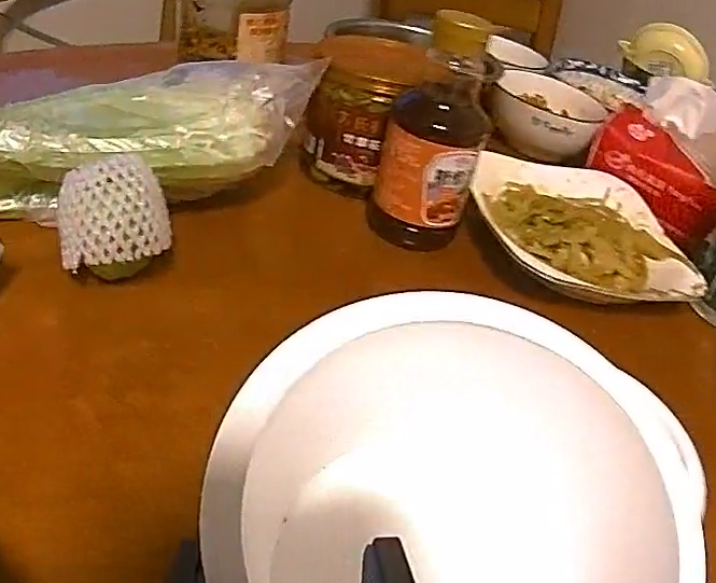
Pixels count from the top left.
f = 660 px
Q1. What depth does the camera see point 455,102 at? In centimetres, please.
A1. Point 455,102 sits about 38.7 cm away.

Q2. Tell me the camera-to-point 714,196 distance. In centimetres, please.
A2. The depth is 47.4 cm.

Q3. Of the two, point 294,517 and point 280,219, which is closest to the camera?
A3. That would be point 294,517.

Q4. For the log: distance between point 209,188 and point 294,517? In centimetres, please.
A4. Looks like 30.2 cm.

